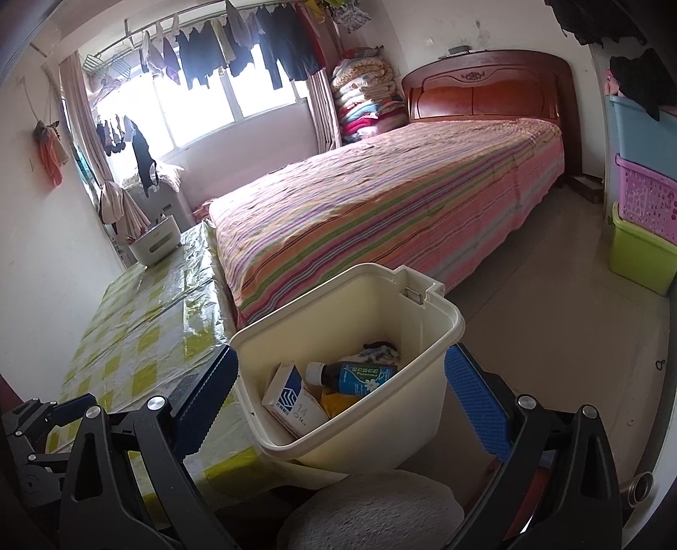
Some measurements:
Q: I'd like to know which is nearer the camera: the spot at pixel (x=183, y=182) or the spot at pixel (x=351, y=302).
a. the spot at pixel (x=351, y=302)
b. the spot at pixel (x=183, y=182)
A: a
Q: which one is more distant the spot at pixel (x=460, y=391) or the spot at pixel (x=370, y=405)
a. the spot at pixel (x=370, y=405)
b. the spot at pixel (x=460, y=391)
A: a
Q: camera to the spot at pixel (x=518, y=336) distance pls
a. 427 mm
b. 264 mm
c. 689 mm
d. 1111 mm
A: c
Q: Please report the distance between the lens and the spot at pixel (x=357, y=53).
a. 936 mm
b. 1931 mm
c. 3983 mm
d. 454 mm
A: b
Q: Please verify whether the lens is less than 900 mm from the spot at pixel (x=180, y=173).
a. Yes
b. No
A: b
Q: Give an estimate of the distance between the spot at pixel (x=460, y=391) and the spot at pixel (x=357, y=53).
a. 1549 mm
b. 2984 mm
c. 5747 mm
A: b
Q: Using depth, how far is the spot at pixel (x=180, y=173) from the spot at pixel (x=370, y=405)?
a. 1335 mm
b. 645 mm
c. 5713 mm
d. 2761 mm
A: d
